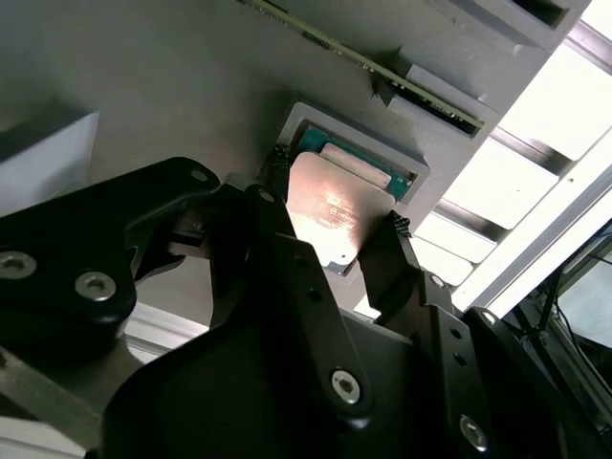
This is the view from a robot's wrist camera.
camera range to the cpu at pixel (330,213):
5.8 inches.
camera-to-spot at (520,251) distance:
7.4 inches.
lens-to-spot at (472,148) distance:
6.0 inches.
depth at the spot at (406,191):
5.8 inches.
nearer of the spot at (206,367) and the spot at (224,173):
The spot at (206,367).
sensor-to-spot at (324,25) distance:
5.1 inches.
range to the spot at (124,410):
2.1 inches.
